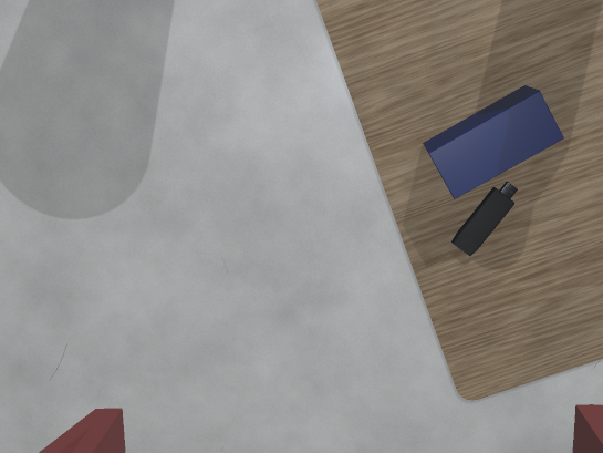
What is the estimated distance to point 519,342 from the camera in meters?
0.44

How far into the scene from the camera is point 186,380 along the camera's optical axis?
0.47m

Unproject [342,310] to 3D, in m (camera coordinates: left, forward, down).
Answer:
(-0.024, 0.448, 0.050)

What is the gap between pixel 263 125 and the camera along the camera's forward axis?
423mm

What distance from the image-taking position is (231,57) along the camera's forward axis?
0.41 metres

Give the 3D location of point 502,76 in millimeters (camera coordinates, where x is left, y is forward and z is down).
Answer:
(-110, 404, -82)

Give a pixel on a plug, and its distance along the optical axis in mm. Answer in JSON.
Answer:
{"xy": [485, 218], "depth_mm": 420}

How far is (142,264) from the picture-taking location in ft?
1.47

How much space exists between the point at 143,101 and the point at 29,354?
171 millimetres

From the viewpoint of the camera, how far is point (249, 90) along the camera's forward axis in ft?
1.37

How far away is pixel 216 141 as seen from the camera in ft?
1.40

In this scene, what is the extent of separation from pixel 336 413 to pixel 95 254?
0.17 m

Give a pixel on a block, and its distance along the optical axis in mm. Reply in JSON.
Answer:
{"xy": [494, 140], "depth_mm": 379}

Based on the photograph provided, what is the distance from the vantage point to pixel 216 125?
1.395 feet
